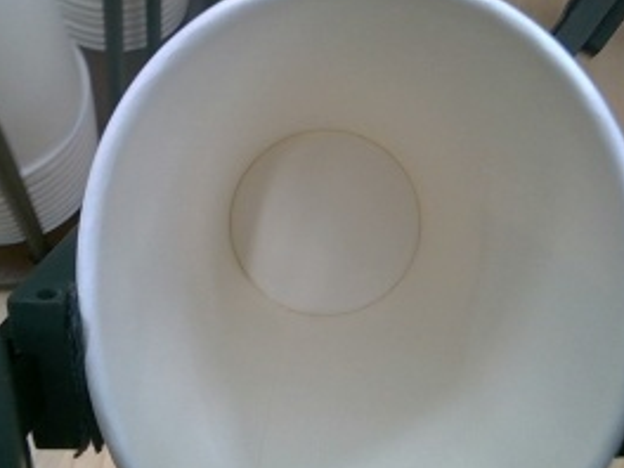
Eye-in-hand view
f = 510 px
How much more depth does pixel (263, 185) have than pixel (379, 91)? 4.0 centimeters
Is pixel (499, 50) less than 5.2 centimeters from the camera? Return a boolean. false
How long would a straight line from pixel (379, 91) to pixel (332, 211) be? 4.7 centimeters
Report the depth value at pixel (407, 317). 12.1 centimeters
